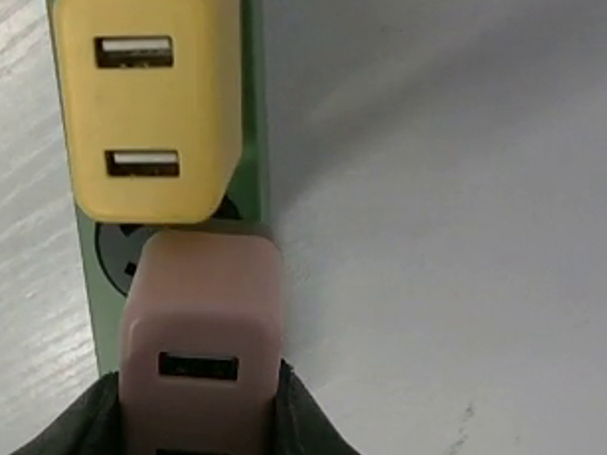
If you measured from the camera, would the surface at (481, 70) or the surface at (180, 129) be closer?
surface at (180, 129)
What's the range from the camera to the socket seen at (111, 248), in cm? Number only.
18.5
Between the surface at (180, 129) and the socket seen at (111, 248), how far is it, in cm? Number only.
7.0
